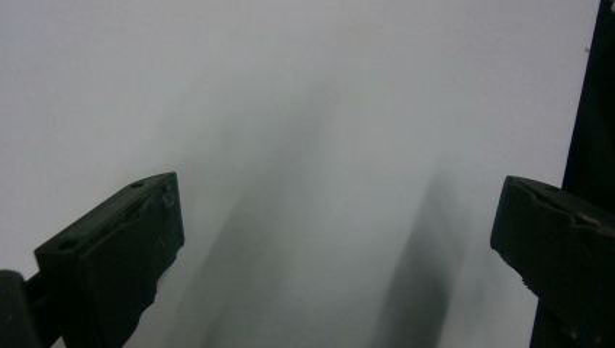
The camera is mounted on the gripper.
Does pixel <322, 70> appear closer to the camera than pixel <537, 218> in this picture? Return a boolean.
false

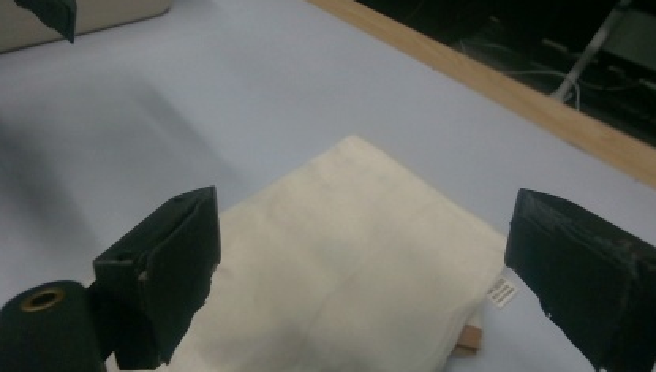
Does pixel <395, 231> appear closer to the camera than pixel <255, 292> in this picture? Return a boolean.
false

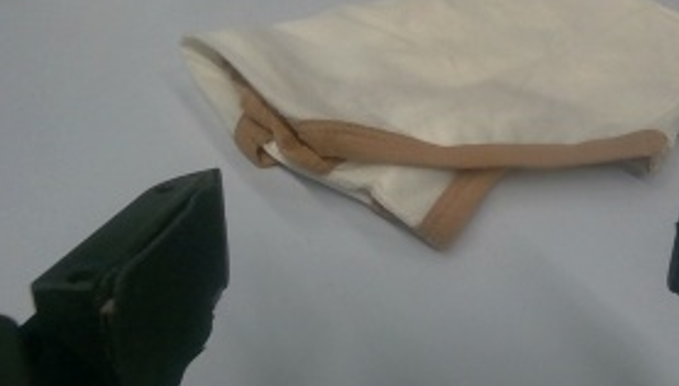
Does pixel <440, 91> appear closer to the camera than pixel <233, 343> in this picture? Return a boolean.
false

